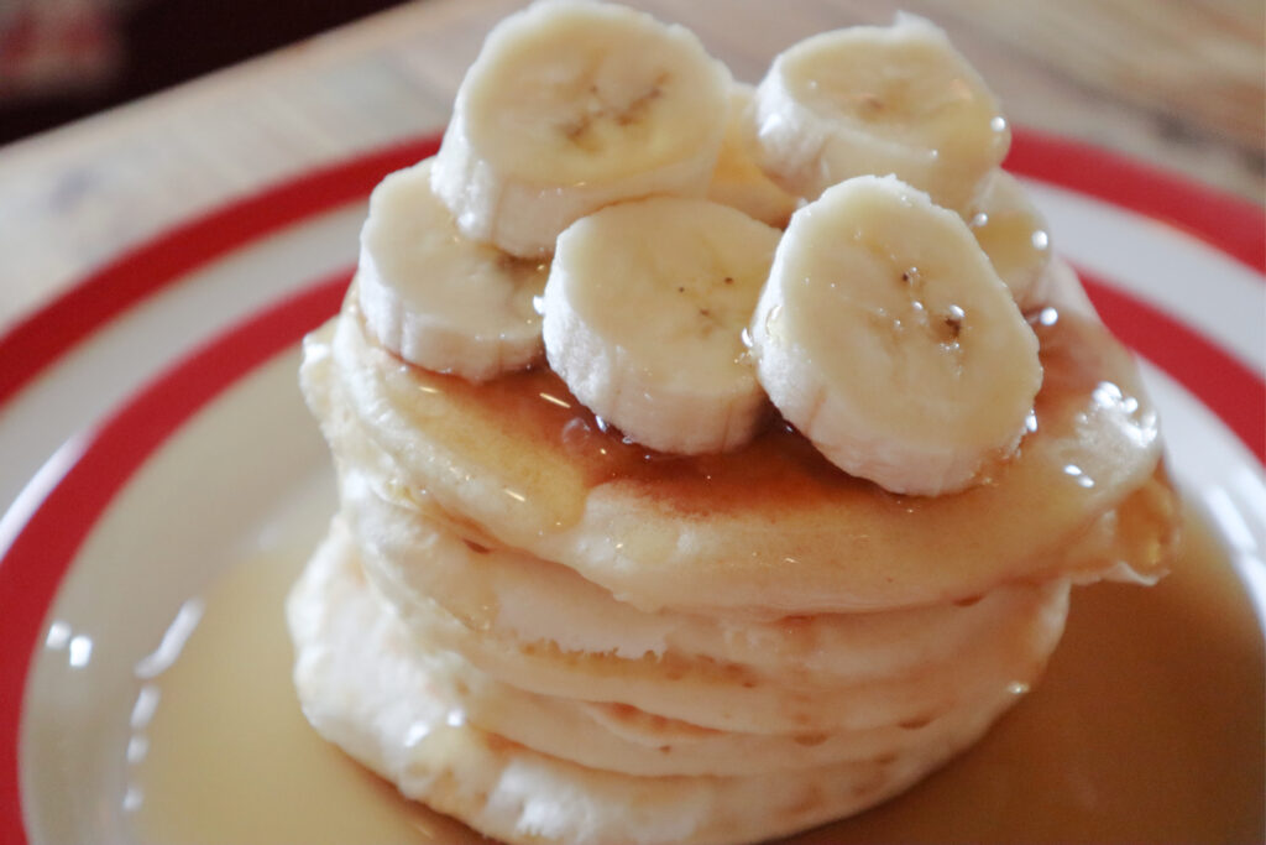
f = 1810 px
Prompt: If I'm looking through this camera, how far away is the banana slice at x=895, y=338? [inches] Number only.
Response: 7.8

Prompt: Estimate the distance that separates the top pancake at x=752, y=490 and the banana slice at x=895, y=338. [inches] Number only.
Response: 0.9

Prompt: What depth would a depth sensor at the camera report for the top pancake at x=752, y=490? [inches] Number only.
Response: 8.0

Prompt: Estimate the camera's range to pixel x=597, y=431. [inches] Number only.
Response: 8.3

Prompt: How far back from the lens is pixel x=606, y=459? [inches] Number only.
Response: 8.2

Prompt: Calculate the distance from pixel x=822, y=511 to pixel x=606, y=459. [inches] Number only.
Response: 1.0

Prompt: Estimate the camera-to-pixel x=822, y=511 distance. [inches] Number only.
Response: 7.9

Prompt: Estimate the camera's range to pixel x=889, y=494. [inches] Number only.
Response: 8.0

